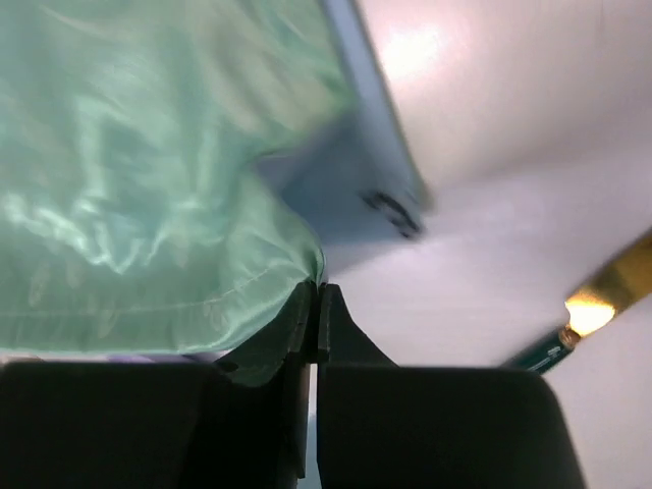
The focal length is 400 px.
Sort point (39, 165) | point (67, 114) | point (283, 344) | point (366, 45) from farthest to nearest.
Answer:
point (39, 165), point (67, 114), point (366, 45), point (283, 344)

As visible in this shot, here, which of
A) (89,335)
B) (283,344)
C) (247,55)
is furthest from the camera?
(89,335)

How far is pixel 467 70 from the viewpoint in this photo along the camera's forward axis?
5.39 inches

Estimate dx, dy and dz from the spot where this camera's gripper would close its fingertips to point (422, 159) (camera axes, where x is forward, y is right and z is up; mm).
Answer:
(11, 41, 52)

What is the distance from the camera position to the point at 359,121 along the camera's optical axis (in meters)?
0.163

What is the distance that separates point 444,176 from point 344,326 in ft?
0.285

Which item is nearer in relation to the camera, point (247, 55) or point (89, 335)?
point (247, 55)

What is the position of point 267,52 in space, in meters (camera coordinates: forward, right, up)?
(0.163, -0.028, 0.077)

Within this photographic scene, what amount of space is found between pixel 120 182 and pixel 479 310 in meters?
0.216

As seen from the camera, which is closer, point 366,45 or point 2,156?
point 366,45

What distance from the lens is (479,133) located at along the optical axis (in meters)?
0.146

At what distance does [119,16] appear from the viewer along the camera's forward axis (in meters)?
0.185

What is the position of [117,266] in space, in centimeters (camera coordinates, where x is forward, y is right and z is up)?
(28.0, -15.3, -1.7)

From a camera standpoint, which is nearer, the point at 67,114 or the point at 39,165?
the point at 67,114

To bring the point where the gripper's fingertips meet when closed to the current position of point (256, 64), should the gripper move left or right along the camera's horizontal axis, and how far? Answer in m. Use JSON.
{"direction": "left", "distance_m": 0.027}

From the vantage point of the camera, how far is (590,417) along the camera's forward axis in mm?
188

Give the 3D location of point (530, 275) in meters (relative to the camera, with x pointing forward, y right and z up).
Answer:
(0.165, 0.081, -0.014)

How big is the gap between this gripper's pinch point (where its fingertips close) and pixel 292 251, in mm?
38

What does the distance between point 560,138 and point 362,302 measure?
0.123 meters

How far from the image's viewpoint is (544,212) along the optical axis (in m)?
0.149

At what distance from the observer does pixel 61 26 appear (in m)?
0.202

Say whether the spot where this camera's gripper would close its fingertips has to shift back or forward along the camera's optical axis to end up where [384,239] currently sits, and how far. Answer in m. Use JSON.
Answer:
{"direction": "forward", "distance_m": 0.038}

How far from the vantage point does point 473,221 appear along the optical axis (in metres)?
0.164

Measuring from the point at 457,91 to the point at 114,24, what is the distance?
164 mm

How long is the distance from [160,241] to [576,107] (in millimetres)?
227

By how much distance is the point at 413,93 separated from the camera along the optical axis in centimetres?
14.9

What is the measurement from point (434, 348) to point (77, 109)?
241mm
